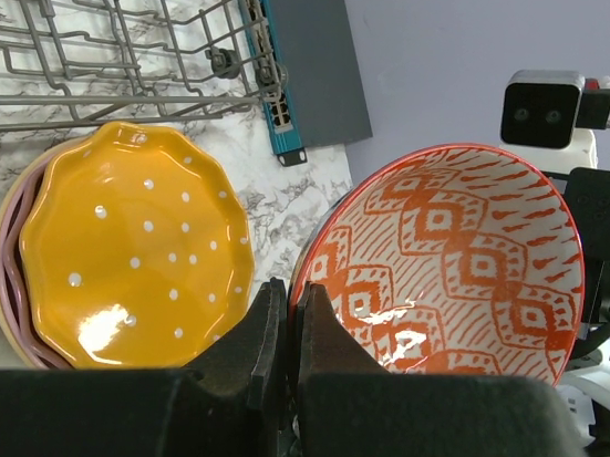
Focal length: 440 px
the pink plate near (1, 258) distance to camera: 25.0 cm.
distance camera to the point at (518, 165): 14.7 cm.
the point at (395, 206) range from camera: 17.2 cm.
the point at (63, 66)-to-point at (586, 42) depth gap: 31.6 cm.
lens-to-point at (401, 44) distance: 76.6 cm.
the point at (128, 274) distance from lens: 30.8 cm.
